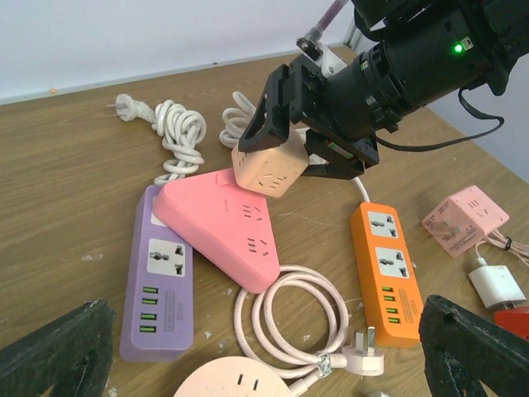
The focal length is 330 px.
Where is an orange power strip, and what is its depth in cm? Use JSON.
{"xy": [392, 298], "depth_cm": 31.9}
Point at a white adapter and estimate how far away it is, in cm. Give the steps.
Pixel: (497, 287)
Edges: (481, 258), (506, 303)
Apparent size = √((506 - 481)² + (303 - 258)²) = 51 px
Real size ≈ 5.9 cm
Distance from the camera = focal length × real size / apparent size = 330 × 5.9 / 51 = 38.2 cm
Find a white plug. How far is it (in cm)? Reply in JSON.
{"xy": [364, 361], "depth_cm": 26.9}
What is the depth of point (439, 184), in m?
0.496
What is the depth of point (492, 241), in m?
0.429
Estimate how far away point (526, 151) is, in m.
0.581
